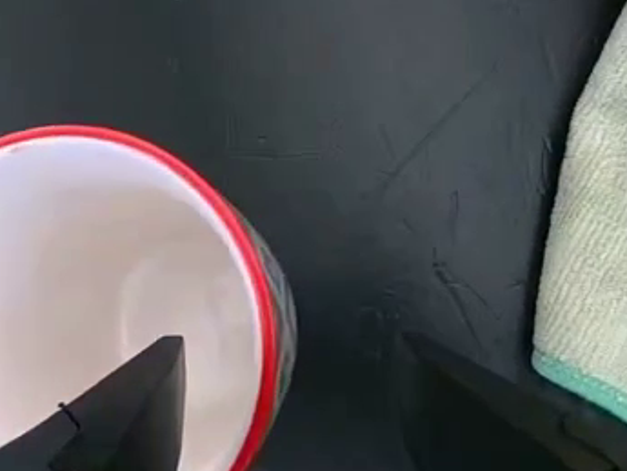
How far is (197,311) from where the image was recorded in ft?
0.567

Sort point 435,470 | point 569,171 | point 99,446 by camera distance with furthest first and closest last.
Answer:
point 569,171, point 435,470, point 99,446

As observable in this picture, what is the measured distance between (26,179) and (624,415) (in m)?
0.174

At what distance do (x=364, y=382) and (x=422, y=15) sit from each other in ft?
0.421

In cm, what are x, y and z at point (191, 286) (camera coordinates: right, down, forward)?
(-3.7, 1.5, 17.2)

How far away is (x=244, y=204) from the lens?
0.212 metres

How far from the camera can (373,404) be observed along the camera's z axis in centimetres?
20.0

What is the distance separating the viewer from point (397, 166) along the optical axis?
208mm

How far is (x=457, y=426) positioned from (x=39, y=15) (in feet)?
0.748

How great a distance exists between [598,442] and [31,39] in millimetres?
239

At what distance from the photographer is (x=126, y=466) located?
0.063 m

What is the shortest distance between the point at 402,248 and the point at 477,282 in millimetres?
26

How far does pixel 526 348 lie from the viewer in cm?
19.8

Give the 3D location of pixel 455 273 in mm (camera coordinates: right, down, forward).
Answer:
(46, 13, 202)

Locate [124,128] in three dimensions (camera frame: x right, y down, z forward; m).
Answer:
(-0.073, -0.041, 0.220)

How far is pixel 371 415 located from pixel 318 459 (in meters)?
0.024

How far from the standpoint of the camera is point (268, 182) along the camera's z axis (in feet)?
0.696

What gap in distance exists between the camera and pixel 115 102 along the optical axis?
0.726 feet

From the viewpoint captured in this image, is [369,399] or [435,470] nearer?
[435,470]

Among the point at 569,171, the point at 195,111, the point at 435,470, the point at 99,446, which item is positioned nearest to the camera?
the point at 99,446

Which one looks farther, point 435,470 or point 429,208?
point 429,208

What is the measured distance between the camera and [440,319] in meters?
0.201

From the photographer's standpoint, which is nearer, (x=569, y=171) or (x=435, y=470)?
(x=435, y=470)
